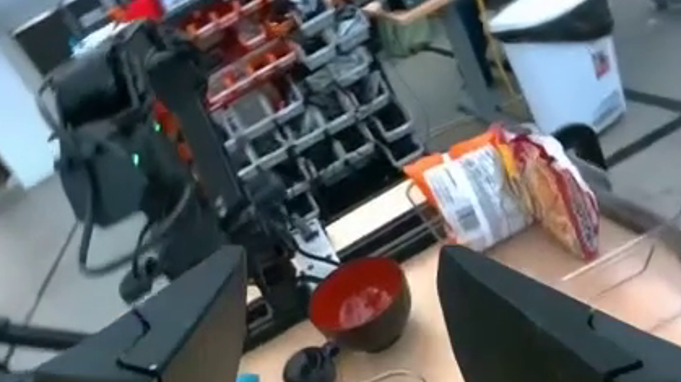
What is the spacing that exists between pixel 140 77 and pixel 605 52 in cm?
208.2

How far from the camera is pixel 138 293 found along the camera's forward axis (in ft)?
1.539

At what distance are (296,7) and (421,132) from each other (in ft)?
3.819

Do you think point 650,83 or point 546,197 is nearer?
point 546,197

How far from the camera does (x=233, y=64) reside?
7.046ft

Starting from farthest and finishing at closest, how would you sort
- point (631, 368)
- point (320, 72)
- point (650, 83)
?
point (650, 83), point (320, 72), point (631, 368)

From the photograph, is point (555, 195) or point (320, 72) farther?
point (320, 72)

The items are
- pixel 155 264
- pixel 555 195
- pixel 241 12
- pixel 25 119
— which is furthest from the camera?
pixel 25 119

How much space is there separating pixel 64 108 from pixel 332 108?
1894mm

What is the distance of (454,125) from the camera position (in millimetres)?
2848

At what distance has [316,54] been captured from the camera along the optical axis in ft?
7.048

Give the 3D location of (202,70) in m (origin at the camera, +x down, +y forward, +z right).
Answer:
(-0.157, 0.664, -0.181)

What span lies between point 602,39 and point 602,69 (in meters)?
0.114

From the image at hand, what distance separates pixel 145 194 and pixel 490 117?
8.165 feet

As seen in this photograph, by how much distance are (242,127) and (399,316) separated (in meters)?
1.749

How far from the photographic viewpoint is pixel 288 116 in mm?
2202

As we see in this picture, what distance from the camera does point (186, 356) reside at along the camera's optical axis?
0.213 feet

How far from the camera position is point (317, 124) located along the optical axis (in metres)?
2.242

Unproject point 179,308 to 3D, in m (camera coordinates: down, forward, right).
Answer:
(0.017, 0.073, -0.023)

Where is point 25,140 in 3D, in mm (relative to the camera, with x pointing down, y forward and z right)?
(-467, 4588, -2936)

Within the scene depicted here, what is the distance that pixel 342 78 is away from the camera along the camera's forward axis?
222.1 cm

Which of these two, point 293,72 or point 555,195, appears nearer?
point 555,195

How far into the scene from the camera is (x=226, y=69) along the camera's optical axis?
2.150 metres
